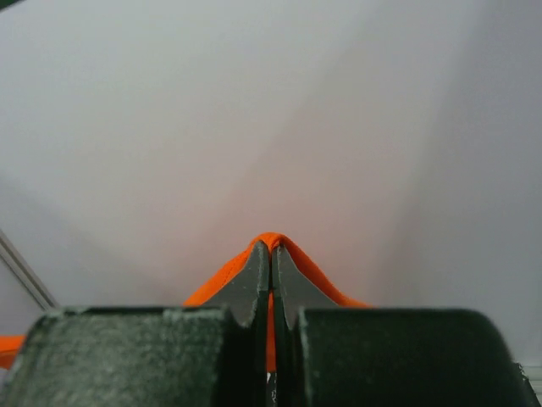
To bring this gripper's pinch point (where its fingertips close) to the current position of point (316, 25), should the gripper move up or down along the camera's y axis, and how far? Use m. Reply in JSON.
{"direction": "up", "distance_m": 0.281}

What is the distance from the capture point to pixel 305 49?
491 millimetres

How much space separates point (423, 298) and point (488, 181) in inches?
10.63

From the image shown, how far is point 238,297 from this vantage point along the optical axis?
0.088 metres

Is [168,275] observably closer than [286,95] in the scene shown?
No

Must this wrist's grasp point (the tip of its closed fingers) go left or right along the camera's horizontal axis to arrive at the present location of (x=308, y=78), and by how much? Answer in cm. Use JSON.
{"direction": "right", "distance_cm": 5.5}

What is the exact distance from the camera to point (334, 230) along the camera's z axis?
63.4cm

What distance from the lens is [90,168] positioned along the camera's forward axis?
0.669 m

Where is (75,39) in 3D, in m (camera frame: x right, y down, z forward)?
(-0.331, -0.279, 0.545)

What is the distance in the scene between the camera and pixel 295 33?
48.3cm

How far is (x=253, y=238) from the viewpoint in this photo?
26.73 inches

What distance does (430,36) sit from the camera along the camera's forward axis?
0.454 metres

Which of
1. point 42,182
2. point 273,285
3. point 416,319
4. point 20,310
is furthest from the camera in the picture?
point 20,310

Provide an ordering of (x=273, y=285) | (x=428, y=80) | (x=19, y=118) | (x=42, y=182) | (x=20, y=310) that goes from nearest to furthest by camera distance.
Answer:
(x=273, y=285)
(x=428, y=80)
(x=19, y=118)
(x=42, y=182)
(x=20, y=310)

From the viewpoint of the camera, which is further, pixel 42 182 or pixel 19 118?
pixel 42 182

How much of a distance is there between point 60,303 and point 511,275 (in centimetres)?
109.9

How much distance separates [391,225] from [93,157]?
1.940 ft

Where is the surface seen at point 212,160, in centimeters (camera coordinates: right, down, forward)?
(-11.3, -8.5, 61.0)

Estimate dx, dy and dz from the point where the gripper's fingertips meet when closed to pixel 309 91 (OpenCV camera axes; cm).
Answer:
(5.7, -20.0, 37.1)

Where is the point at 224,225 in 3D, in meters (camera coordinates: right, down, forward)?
(-0.101, 0.037, 0.676)

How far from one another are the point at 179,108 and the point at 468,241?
0.563 m

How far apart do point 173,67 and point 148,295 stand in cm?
55.5

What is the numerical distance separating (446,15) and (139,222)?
659mm

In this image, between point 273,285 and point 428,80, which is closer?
point 273,285

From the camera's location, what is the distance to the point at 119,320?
34 mm

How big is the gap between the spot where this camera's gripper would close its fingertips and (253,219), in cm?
50.9

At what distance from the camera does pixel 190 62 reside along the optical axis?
0.531 metres
